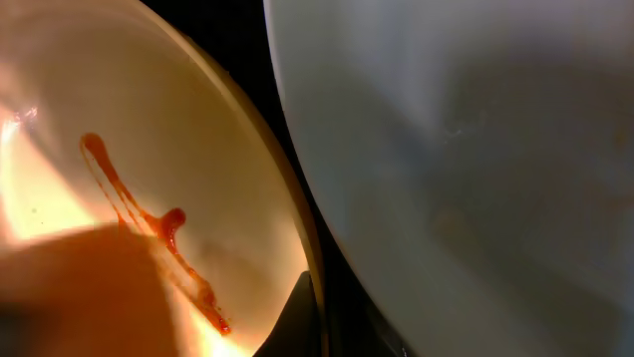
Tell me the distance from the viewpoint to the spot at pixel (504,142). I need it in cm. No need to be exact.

6 centimeters

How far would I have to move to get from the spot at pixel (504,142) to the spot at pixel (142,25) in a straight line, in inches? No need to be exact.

4 inches

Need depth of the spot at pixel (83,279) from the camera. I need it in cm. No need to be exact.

14 centimeters

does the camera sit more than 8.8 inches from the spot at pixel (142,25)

no

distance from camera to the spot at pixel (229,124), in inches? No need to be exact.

4 inches

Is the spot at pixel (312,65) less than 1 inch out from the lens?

no

